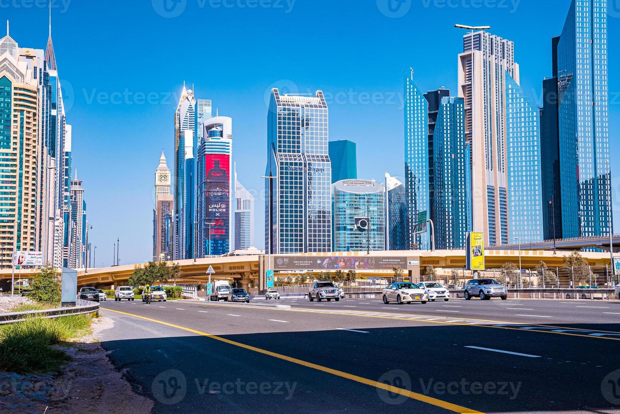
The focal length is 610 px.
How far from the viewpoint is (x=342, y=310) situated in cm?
3170

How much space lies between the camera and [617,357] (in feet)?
35.0

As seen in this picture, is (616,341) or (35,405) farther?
(616,341)

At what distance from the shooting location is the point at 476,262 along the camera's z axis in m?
64.8

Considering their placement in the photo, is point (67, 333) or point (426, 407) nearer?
point (426, 407)

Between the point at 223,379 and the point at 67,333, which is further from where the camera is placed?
the point at 67,333

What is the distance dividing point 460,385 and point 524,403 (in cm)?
137

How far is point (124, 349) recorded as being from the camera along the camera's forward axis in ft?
48.8

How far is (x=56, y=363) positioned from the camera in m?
11.0

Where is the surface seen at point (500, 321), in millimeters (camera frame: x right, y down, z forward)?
(6200, 3741, 19859)

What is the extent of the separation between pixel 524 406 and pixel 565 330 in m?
9.96

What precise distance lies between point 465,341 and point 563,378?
212 inches

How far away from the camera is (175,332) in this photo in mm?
19781

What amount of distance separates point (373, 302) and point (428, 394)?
3852cm

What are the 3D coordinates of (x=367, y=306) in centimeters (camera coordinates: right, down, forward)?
(342, 590, 3597)

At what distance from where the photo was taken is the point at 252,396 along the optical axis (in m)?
8.43

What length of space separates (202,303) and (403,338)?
132 feet

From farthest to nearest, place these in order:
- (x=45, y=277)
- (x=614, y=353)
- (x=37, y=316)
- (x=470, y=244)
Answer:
(x=470, y=244)
(x=45, y=277)
(x=37, y=316)
(x=614, y=353)

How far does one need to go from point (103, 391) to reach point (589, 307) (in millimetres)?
25599

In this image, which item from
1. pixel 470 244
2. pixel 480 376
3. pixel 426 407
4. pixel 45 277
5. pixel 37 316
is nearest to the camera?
pixel 426 407

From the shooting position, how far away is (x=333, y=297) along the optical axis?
51.8 meters

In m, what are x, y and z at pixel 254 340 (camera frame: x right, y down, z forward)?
(-1.47, 3.53, 16.14)

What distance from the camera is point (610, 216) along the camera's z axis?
56.8 metres
